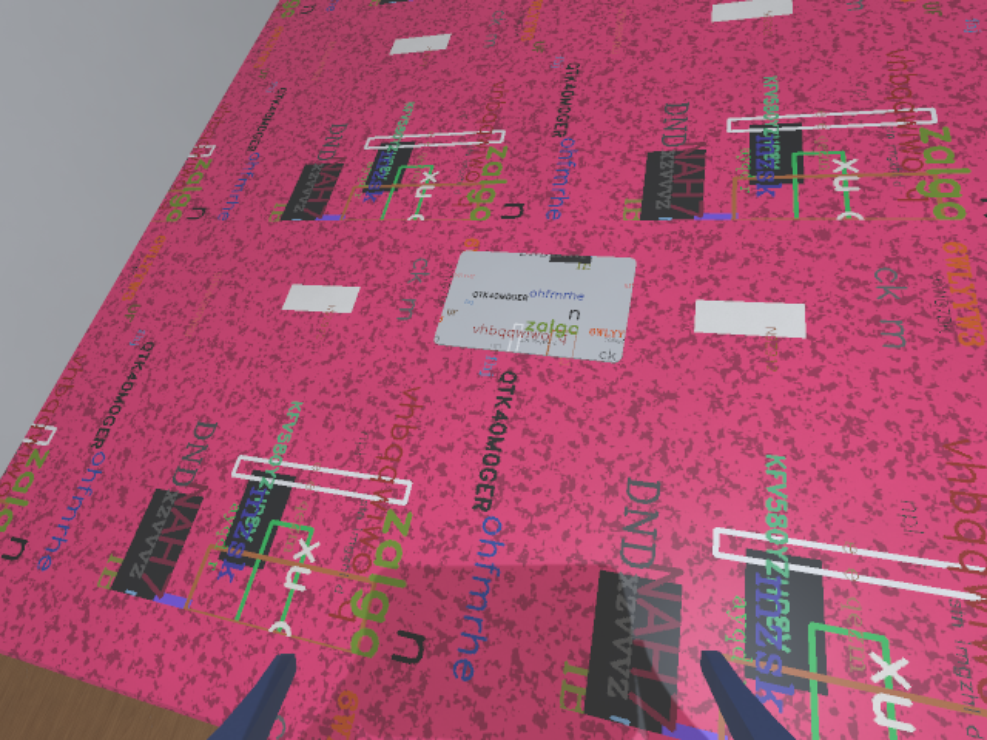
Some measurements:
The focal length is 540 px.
Tell me whether the card at (538, 304) is left or right of the end effector.
Right.
What lateral offset separates the point at (62, 534) from the gripper's fingertips (centimetres)? Roughly is fine.
Left 20cm.
Checking: how far is the card at (538, 304) from my camera right now (centimetres)? Roughly is fine.
25cm.
In the image from the wrist camera, what shift lines the gripper up on the point at (104, 406) (centimetres)? Roughly is fine.
Left 20cm / up 0cm.
